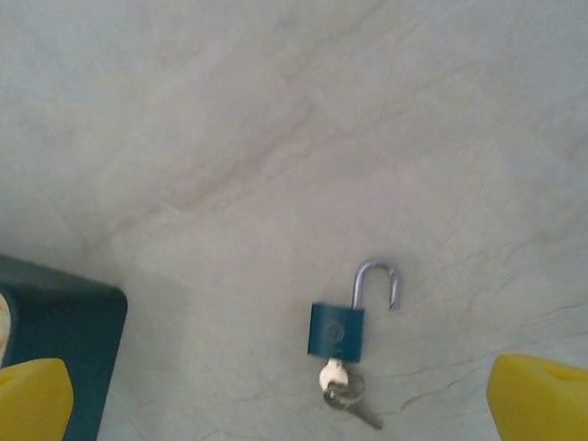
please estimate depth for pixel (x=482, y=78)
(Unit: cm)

The depth is 20.2 centimeters.

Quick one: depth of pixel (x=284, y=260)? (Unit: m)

0.211 meters, roughly.

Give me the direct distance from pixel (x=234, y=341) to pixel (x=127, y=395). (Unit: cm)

Roughly 6.8 centimeters in a straight line.

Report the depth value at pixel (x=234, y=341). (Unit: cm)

Around 21.1 centimeters.

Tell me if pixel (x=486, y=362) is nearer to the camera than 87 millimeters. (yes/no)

no

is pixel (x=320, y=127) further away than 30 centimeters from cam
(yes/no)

no

